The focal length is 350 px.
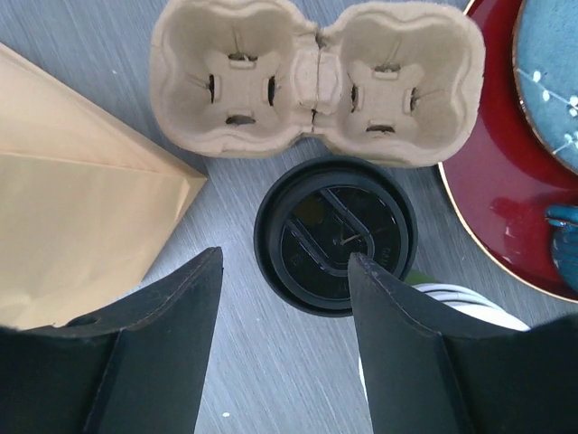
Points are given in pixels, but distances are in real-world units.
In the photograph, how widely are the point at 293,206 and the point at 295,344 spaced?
0.588ft

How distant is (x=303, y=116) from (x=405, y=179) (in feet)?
0.373

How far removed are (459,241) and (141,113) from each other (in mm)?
290

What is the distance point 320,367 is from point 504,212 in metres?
0.206

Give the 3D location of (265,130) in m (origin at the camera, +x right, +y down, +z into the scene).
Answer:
(-0.017, -0.060, 0.247)

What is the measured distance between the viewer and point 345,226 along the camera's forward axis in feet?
0.608

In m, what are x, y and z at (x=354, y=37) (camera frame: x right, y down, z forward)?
(0.043, -0.121, 0.238)

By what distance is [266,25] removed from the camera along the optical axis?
0.234 metres

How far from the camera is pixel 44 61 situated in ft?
0.946

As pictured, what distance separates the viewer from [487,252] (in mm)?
278

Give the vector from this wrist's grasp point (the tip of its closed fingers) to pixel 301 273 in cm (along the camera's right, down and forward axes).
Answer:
(0.8, 1.2, 3.7)

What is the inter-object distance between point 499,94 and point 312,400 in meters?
0.304

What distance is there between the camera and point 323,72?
227 mm

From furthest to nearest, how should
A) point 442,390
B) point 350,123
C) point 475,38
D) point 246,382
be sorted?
point 246,382
point 350,123
point 475,38
point 442,390

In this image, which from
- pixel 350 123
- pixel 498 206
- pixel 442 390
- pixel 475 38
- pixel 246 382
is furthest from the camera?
pixel 246 382

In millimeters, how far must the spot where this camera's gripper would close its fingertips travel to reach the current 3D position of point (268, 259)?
41

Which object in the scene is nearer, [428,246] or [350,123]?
[350,123]

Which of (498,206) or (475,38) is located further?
(498,206)

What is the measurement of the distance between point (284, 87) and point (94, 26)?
0.573 ft

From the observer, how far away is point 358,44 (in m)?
0.245

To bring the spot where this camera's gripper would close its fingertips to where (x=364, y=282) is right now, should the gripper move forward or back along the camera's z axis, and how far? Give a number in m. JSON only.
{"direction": "back", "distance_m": 0.031}

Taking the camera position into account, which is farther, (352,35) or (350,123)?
(350,123)

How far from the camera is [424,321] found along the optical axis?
7.5 cm

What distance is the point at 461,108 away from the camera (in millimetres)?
230

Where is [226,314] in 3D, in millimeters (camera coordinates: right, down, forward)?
(-57, 86, 311)

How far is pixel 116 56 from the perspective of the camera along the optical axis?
28.8 cm

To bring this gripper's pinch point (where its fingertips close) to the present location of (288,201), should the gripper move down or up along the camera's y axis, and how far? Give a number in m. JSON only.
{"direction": "up", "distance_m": 0.026}
